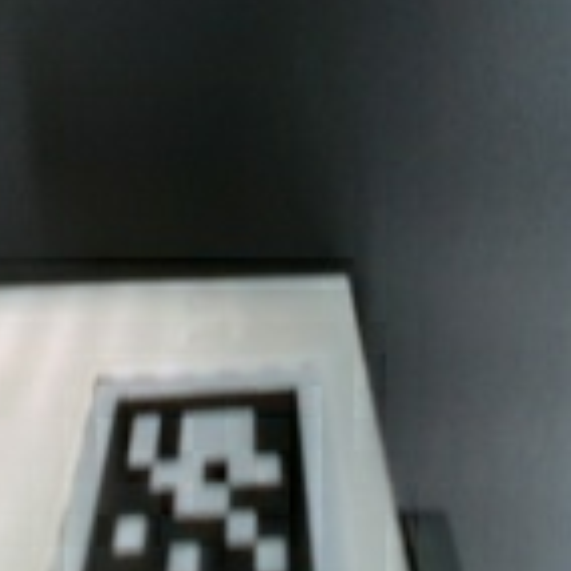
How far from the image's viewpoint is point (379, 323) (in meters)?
0.087

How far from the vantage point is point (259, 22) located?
0.252 ft

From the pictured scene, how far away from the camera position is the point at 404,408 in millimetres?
90

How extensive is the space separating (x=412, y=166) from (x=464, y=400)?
2.1 centimetres

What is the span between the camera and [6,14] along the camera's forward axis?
0.075 meters

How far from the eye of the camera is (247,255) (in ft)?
0.275

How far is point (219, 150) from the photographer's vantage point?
8.0 centimetres

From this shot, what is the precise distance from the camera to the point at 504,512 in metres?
0.095

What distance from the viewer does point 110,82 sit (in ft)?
0.255

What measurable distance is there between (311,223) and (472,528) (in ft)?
0.119

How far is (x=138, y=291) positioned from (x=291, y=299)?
0.020 m

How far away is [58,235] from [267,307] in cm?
2.8

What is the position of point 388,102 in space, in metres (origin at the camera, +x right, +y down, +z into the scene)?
(0.013, -0.013, 0.080)

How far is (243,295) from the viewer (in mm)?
83

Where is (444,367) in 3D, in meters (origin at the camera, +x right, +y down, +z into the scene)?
(0.022, 0.006, 0.089)

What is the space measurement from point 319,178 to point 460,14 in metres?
0.021

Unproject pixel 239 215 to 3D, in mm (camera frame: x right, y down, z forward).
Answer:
(-6, -5, 83)
